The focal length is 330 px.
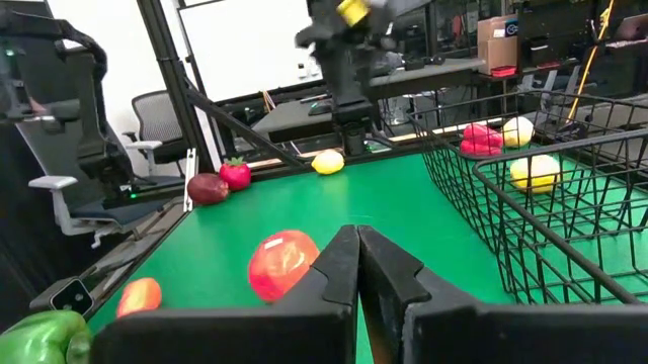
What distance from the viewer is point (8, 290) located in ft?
4.131

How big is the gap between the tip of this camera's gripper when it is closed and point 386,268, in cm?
3.5

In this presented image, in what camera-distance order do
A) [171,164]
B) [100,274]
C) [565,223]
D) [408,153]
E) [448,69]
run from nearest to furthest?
[565,223], [100,274], [408,153], [448,69], [171,164]

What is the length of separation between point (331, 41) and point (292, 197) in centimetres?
29.4

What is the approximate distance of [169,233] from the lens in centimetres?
60.3

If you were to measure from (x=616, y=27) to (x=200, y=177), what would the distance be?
344.3 centimetres

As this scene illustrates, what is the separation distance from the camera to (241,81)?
3.307 metres

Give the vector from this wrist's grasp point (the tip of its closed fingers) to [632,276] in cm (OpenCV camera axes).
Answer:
(26.7, 6.6, 18.8)

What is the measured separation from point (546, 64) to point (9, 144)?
128.30 inches

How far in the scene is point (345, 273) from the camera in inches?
2.81

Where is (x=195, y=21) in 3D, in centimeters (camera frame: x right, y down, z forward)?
(-126.0, -155.7, 314.2)

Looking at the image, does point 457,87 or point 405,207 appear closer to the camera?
point 405,207

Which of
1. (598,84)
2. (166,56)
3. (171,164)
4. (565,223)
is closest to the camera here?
(565,223)

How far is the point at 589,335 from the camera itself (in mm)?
35

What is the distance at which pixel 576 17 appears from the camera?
233.5 centimetres

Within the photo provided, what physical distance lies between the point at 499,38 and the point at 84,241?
290.6cm

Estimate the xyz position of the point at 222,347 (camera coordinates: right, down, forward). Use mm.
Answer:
(-11, 18, 35)

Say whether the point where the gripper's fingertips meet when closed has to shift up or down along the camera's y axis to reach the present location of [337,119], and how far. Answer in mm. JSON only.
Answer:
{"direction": "up", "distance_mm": 159}

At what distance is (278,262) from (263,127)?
0.929m

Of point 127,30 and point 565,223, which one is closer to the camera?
point 565,223

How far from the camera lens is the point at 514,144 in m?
0.638

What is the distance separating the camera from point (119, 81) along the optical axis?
2.535 meters

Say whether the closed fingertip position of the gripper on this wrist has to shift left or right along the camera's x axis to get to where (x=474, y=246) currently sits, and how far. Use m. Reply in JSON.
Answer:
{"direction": "right", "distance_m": 0.165}

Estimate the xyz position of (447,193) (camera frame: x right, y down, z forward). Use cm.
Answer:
(19.2, 1.6, 52.7)

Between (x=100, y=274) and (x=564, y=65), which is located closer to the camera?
(x=100, y=274)

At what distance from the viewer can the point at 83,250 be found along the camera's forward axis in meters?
1.543

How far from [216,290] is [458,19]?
368.9 cm
